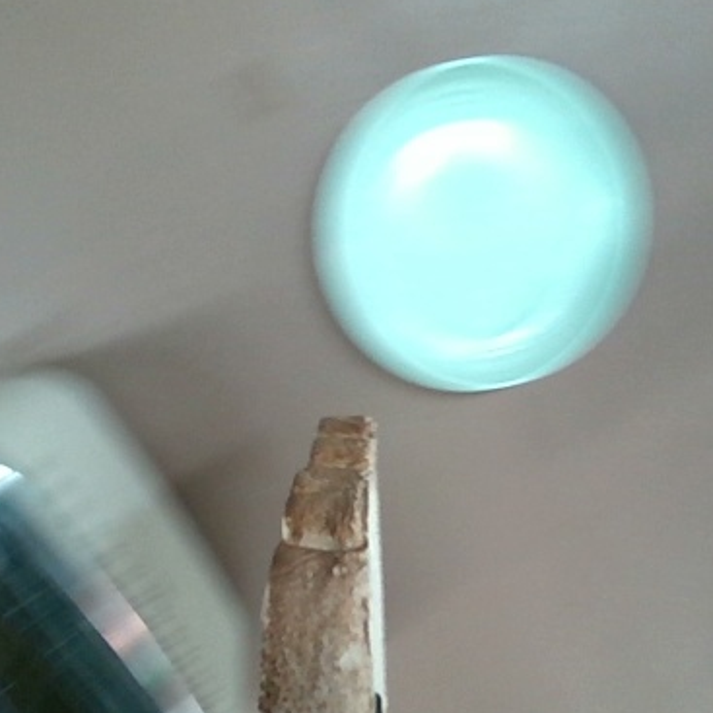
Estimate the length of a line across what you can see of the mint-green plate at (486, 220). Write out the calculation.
True span ≈ 20.2 cm
Opposite edges: (481, 57), (481, 391)
Apparent span = 391 − 57 = 334 px
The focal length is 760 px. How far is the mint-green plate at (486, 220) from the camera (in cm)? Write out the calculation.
Distance from the camera = focal length × true span / apparent span = 760 × 20.2 / 334 = 46.0 cm
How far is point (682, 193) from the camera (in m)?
0.50
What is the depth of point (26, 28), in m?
0.42
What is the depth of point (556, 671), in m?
0.59
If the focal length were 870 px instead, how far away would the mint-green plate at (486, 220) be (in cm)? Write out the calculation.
Distance from the camera = focal length × true span / apparent span = 870 × 20.2 / 334 = 52.6 cm
